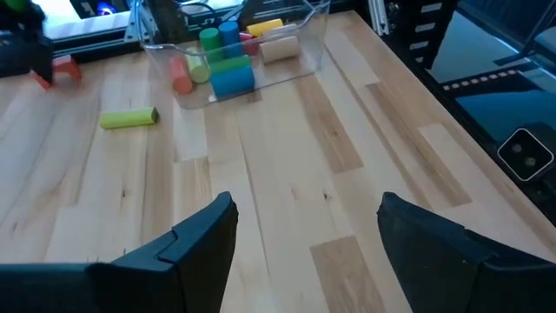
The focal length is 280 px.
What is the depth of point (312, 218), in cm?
29.2
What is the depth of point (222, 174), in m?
0.336
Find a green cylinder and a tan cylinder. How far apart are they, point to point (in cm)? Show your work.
Green cylinder: at (140, 116), depth ~ 39.3 cm
Tan cylinder: at (279, 49), depth ~ 41.6 cm
Offset across the image ~ 22.1 cm
Depth offset = 41.6 - 39.3 = 2.3 cm
Total distance = sqrt(offset across the image**2 + depth offset**2) = sqrt(22.1**2 + 2.3**2) = 22.2 cm
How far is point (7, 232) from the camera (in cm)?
30.7
